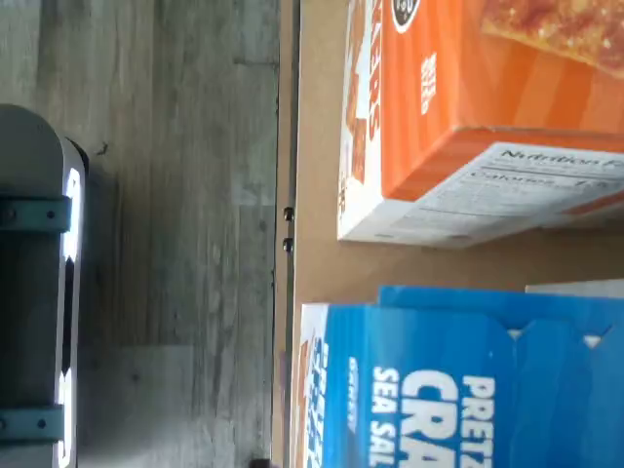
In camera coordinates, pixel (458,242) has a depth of 29.4 cm.
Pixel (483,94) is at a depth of 12.4 cm.
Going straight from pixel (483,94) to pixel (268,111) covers 98.4 cm.
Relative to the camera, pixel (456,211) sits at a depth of 21.0 cm.
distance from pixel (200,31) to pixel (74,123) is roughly 27.9 cm
